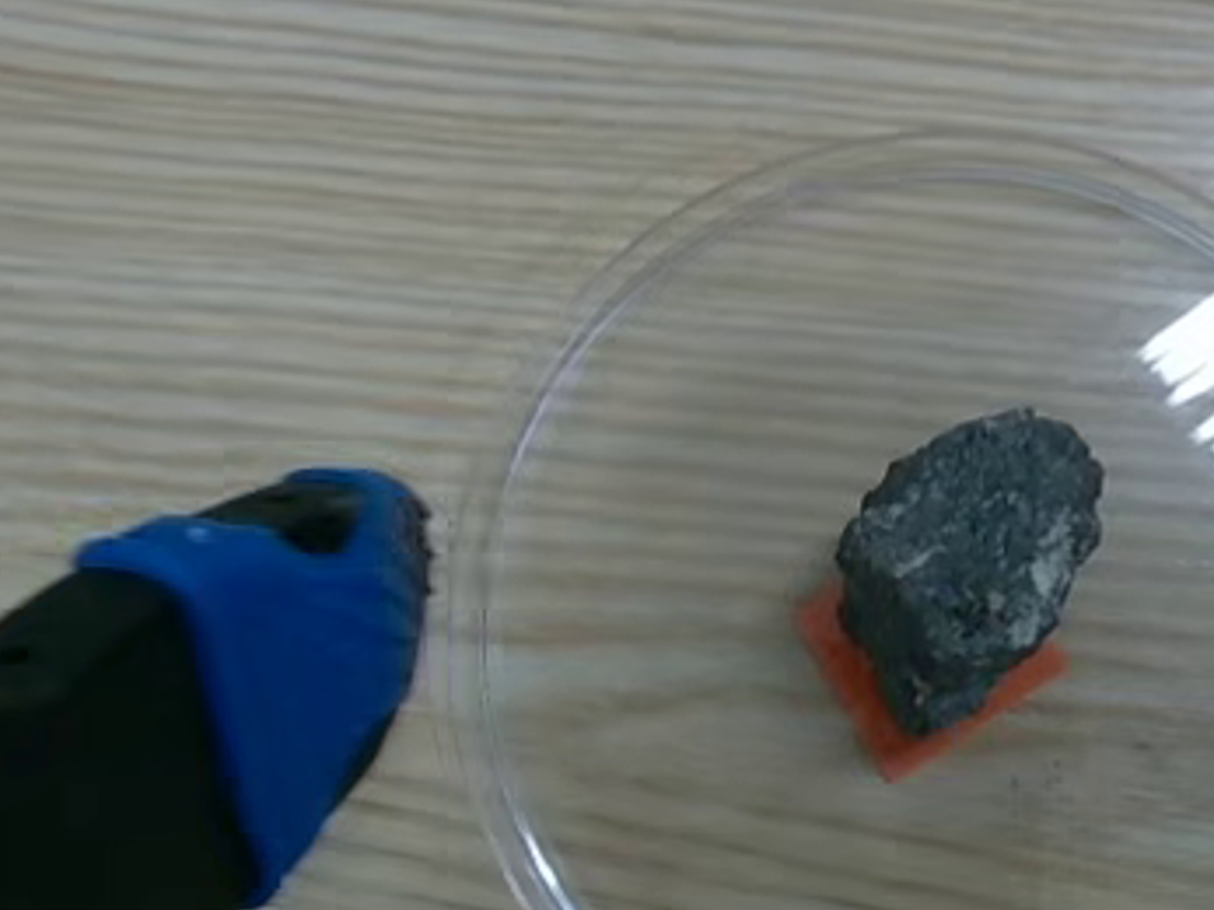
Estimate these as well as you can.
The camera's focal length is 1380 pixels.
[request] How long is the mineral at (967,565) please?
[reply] About 2.8 cm.
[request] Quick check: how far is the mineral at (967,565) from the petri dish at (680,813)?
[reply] About 4.2 cm.
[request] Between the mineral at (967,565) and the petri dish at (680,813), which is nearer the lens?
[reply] The mineral.
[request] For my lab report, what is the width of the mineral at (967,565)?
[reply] About 2.0 cm.
